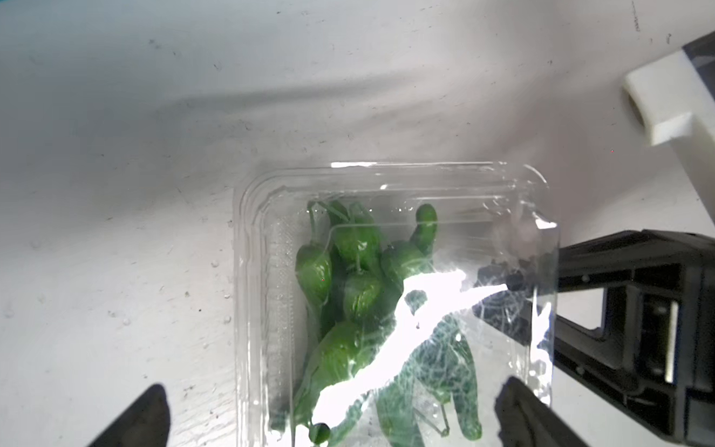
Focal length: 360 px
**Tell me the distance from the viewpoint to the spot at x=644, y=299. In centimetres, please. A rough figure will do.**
15 centimetres

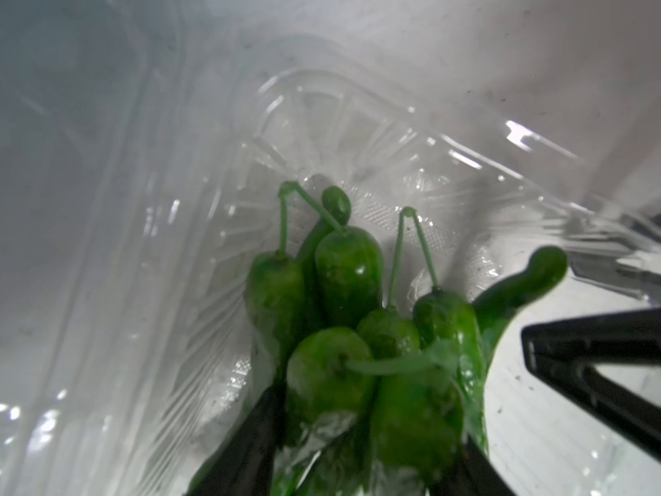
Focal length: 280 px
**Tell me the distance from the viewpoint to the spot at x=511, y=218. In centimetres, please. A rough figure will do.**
11 centimetres

